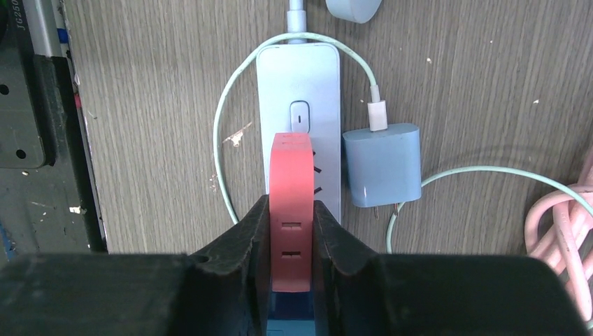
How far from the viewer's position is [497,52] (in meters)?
0.18

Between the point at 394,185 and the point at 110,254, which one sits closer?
the point at 110,254

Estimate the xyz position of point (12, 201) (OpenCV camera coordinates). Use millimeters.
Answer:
(-202, 23, 212)

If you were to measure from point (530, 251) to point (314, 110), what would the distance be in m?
0.18

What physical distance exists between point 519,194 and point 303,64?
0.559ft

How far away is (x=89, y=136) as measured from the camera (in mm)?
199

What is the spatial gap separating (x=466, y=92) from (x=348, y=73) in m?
0.07

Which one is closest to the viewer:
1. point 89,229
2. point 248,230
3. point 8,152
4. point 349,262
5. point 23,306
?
point 23,306

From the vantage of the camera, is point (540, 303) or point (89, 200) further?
point (89, 200)

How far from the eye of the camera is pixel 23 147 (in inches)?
7.54

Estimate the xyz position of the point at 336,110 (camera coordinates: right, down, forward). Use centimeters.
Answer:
(2.1, -3.2, 16.5)

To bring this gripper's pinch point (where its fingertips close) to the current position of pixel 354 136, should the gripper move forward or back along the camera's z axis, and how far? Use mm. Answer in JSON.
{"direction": "forward", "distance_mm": 28}

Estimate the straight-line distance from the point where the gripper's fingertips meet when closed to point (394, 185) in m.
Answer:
0.06

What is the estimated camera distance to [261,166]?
20.2 cm

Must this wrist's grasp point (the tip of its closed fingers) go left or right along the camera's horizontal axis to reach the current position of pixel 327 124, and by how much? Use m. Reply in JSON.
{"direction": "right", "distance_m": 0.019}

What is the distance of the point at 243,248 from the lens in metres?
0.08

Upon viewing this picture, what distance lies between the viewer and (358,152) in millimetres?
170

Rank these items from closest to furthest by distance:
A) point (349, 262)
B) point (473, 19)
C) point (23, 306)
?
point (23, 306), point (349, 262), point (473, 19)

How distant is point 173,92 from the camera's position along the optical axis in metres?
0.19

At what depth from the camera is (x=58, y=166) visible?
0.20 meters

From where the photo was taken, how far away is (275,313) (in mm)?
132

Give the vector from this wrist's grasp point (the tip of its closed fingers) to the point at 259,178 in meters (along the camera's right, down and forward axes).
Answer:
(-0.023, -0.011, 0.054)

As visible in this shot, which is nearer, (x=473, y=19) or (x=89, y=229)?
(x=473, y=19)

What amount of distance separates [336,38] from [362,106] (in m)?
0.04

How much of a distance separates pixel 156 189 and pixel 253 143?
0.251 ft

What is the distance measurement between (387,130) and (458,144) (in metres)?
0.06

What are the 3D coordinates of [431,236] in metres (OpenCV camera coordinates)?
(0.095, 0.048, 0.214)
